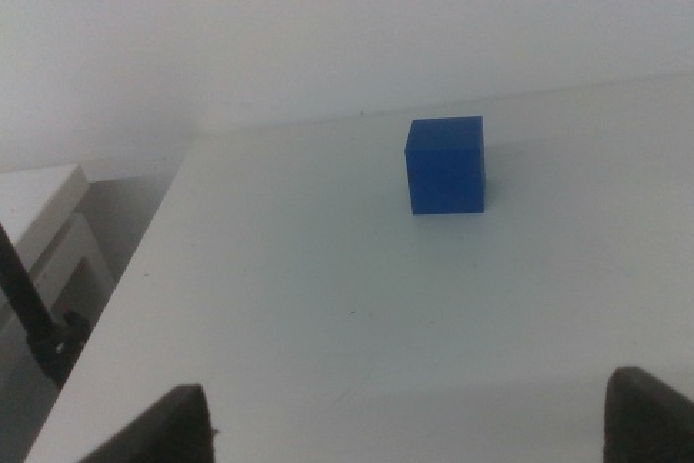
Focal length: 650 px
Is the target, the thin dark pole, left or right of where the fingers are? Confirmed: left.
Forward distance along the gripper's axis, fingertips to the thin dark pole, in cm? 28.8cm.
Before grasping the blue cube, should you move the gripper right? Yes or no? Yes.
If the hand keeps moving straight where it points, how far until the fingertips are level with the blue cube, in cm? Around 30.2cm to go.
